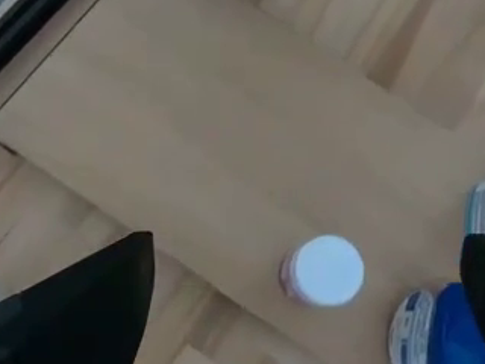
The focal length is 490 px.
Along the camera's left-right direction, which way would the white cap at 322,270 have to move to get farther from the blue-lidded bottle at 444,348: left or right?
Left
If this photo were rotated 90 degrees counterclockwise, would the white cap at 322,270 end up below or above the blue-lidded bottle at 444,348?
Below
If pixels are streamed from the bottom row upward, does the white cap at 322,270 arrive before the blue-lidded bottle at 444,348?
No
